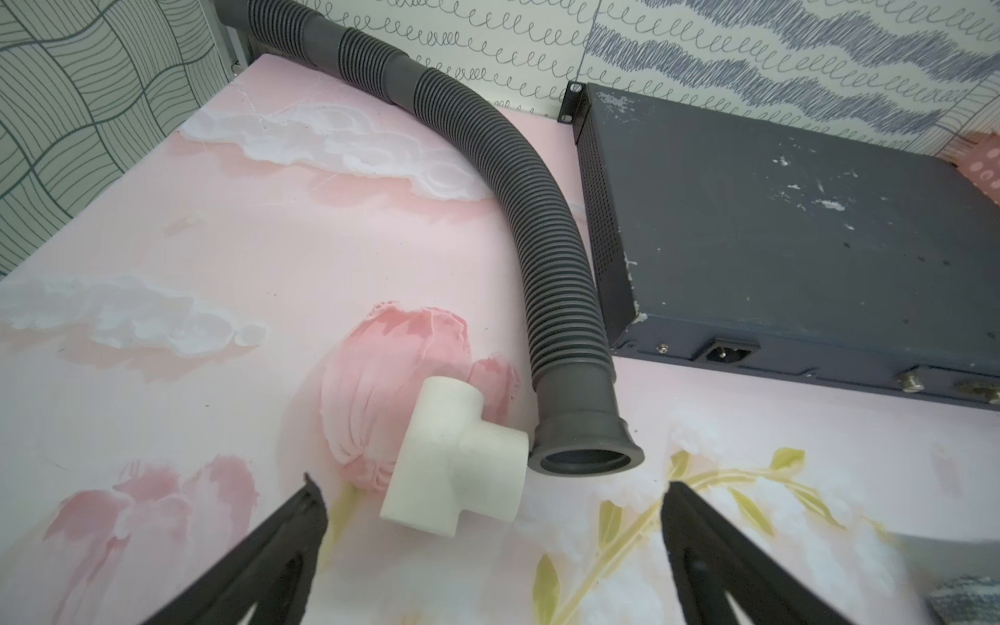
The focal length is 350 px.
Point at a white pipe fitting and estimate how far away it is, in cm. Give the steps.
Position in the image: (460, 470)
Edge pixels: (402, 443), (523, 482)
Size in pixels = √((523 - 402)² + (482 - 443)²) = 127 px
Physical size ≈ 5.8 cm
Depth = focal length × physical size / size in pixels = 350 × 5.8 / 127 = 16.0 cm
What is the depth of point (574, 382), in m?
0.176
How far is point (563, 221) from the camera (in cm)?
24.5
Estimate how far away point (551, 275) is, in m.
0.220
